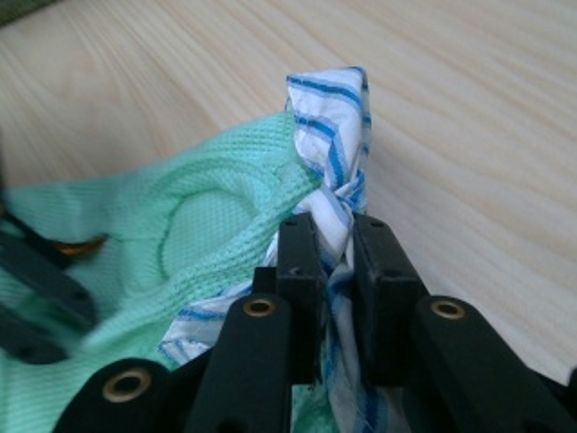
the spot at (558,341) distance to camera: 0.13m
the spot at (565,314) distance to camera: 0.13m
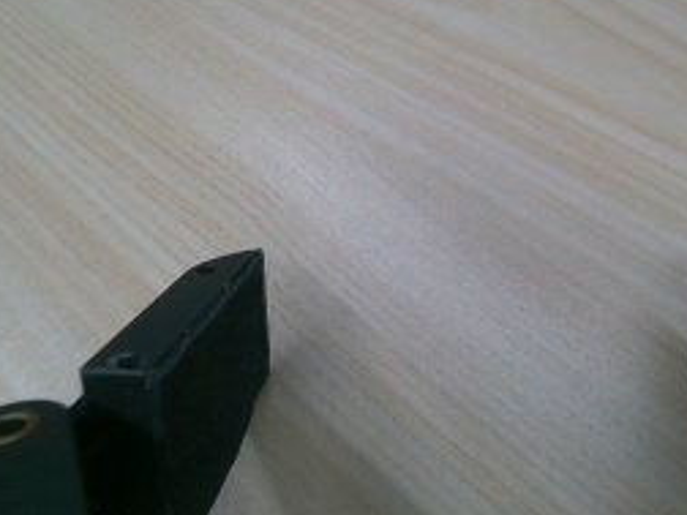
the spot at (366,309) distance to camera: 0.11m
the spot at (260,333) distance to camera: 0.09m
